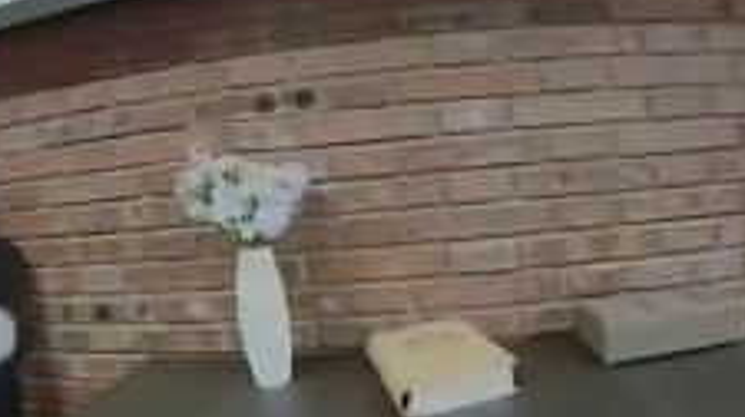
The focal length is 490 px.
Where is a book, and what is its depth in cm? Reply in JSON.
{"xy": [438, 365], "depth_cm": 63.8}
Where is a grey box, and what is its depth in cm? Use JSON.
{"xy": [650, 322], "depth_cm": 66.6}
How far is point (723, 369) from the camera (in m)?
0.603
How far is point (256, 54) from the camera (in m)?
0.809
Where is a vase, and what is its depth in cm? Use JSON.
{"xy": [259, 299], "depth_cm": 69.3}
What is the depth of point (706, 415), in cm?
49.8
